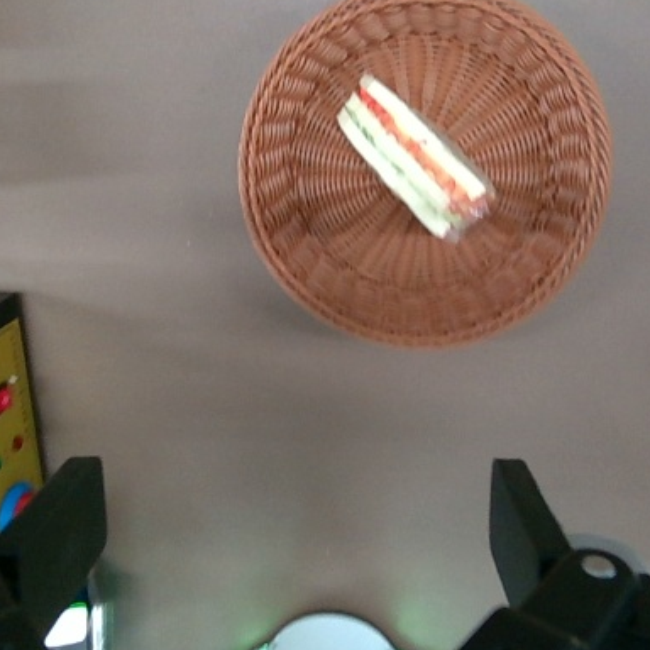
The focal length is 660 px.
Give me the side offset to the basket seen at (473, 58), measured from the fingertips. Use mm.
right: 113 millimetres

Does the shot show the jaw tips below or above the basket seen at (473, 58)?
below

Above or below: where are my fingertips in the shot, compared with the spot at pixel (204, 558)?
above

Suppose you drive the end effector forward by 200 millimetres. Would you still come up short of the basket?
yes

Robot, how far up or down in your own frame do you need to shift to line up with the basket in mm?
up: 150 millimetres

